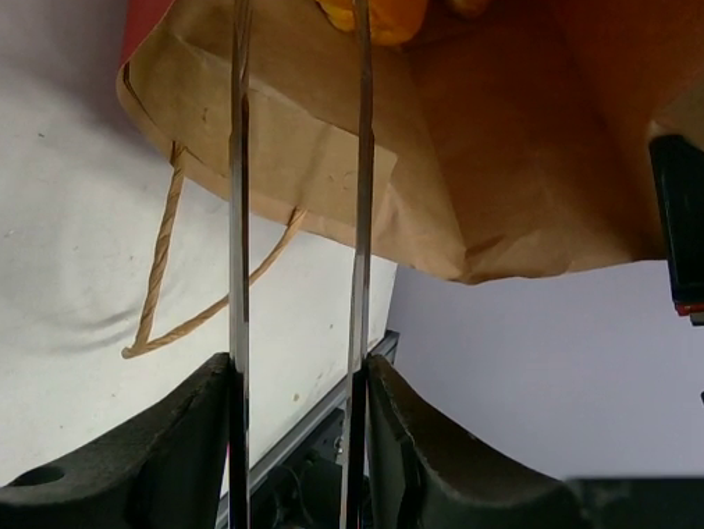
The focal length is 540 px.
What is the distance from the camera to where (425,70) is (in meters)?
0.386

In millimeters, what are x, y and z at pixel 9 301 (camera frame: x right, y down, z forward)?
(-121, 13, 186)

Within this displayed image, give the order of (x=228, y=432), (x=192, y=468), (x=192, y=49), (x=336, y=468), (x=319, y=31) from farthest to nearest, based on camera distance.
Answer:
1. (x=336, y=468)
2. (x=319, y=31)
3. (x=192, y=49)
4. (x=228, y=432)
5. (x=192, y=468)

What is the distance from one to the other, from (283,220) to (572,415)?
1.945 feet

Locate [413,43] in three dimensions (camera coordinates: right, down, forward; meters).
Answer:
(0.045, -0.161, 0.399)

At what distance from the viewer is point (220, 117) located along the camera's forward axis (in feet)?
0.674

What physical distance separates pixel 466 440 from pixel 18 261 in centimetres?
17.0

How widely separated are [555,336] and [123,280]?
58.1cm

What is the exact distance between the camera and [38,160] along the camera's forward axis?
0.183 meters

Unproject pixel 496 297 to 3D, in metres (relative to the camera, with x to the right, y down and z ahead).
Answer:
(0.185, 0.042, 0.705)

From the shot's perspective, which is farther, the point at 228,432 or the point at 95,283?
the point at 95,283

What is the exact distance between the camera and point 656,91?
0.917ft

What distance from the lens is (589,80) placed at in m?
0.347

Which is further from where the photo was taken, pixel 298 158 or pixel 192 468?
pixel 298 158

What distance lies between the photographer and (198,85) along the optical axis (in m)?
0.196

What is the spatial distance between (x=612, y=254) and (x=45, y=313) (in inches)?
11.05

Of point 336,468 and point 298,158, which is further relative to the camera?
point 336,468

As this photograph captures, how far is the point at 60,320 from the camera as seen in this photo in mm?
210

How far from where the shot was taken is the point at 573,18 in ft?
1.162

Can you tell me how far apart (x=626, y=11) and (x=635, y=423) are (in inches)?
21.28

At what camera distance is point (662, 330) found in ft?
2.092

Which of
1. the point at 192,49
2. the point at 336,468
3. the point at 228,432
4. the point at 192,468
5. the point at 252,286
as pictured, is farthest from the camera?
the point at 336,468

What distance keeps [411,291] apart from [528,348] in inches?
6.61
